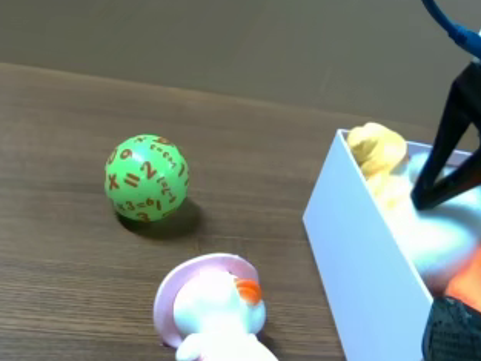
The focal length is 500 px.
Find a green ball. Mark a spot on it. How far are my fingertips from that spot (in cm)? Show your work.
Where the fingertips would meet: pixel (184, 320), depth ~ 9.5 cm
Green ball: pixel (148, 174), depth ~ 35.2 cm
Forward = object depth - fingertip depth = 35.2 - 9.5 = 25.7 cm
Right of the fingertips ~ -2.8 cm
Down from the fingertips ~ -1.2 cm
Total distance = sqrt(forward**2 + right**2 + down**2) = sqrt(25.7**2 + (-2.8)**2 + (-1.2)**2) = 25.9 cm
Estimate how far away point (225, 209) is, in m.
0.423
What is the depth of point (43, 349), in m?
0.274
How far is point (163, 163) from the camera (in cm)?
35.8
